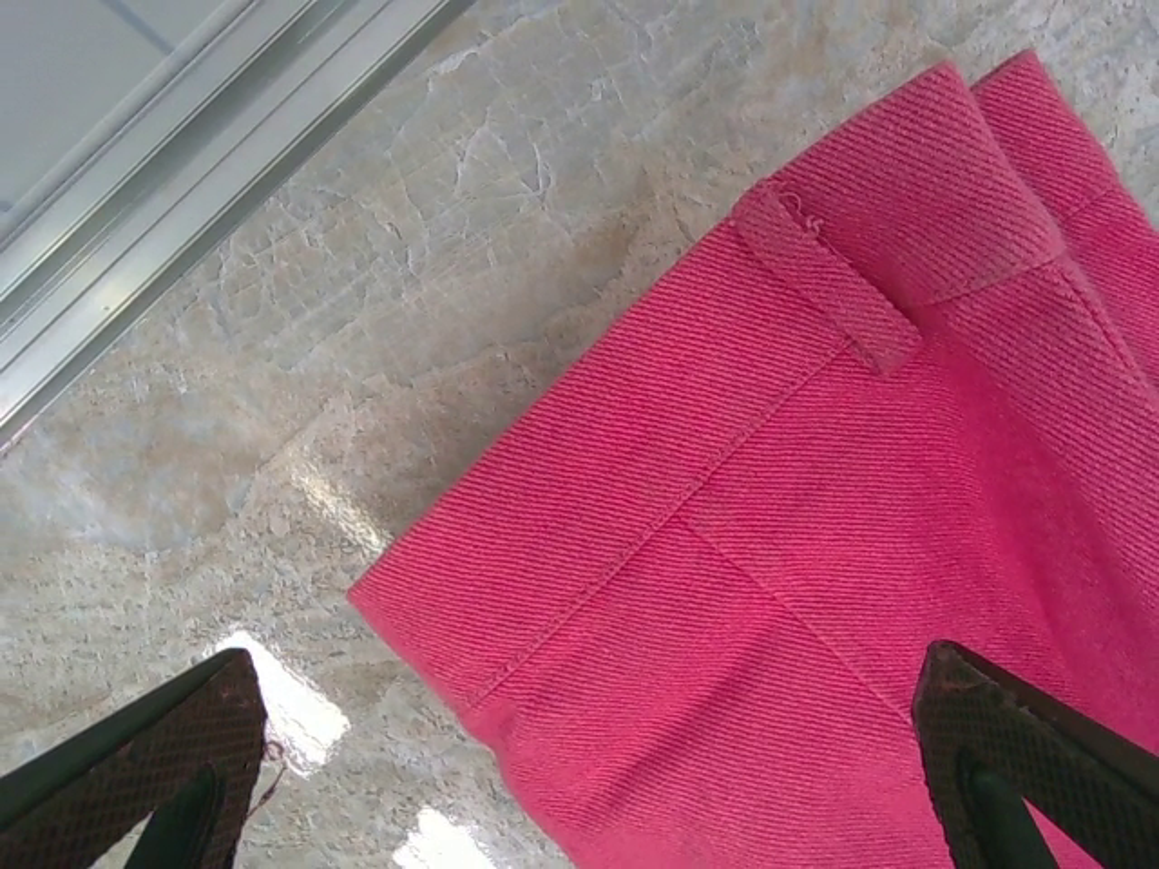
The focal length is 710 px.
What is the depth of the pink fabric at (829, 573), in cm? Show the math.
True size ≈ 19.1 cm
Endpoints: (537, 819), (1149, 305)
Size in the image = √((1149 − 537)² + (819 − 305)²) = 799 px
Depth = focal length × true size ÷ size in the image = 710 × 19.1 ÷ 799 = 17.0 cm
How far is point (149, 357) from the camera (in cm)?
17.6
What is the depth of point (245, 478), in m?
0.180
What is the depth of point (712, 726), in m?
0.169
